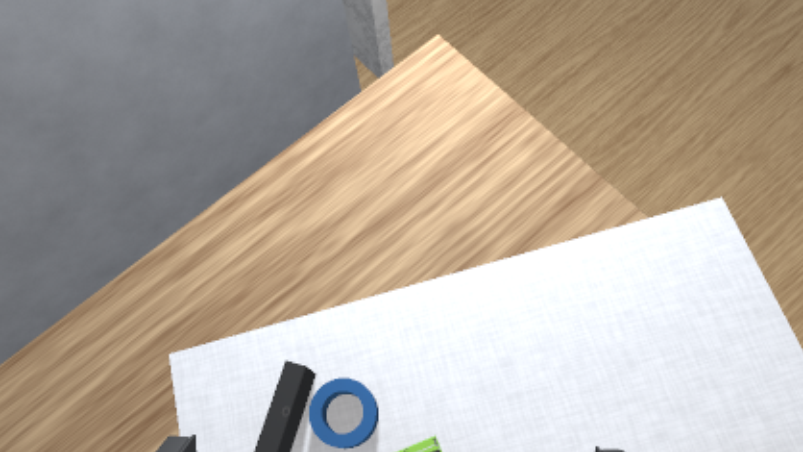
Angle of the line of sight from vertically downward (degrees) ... 25
